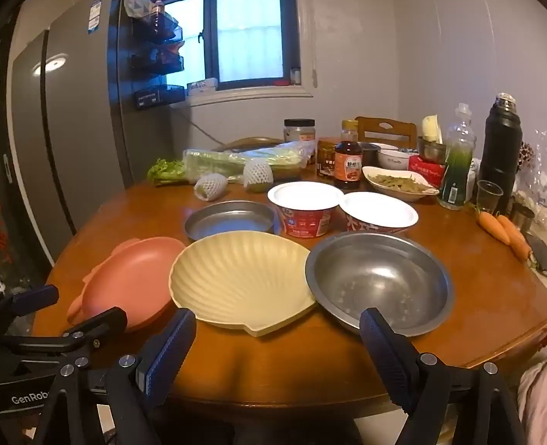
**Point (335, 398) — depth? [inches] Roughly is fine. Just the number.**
5

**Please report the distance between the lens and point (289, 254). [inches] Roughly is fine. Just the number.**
10

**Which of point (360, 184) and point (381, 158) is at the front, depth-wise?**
point (360, 184)

